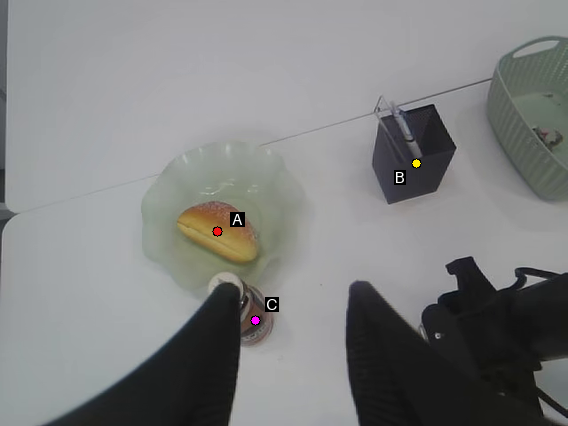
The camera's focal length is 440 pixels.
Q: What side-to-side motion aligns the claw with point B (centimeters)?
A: 15.3 right
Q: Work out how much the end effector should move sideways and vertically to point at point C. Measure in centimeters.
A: 3.5 left, 21.4 down
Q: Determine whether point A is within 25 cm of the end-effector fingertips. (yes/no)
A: No
